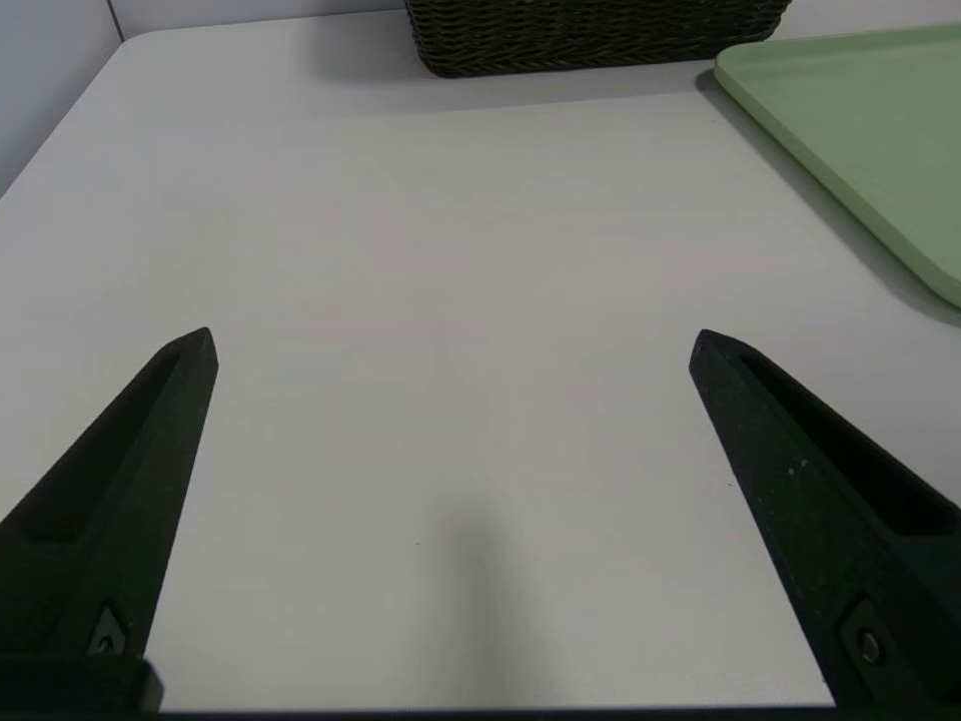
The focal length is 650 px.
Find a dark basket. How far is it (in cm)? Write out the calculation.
Position in the image: (478, 36)
Opposite edges: (414, 38), (764, 38)
Size in the image = 764 − 414 = 350 px
Real size ≈ 23.0 cm
Distance = focal length × real size ÷ size in the image = 650 × 23.0 ÷ 350 = 42.7 cm
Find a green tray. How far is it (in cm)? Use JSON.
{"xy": [901, 108], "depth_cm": 36.1}
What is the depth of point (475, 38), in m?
0.415
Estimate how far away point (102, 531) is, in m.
0.074
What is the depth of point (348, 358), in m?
0.256
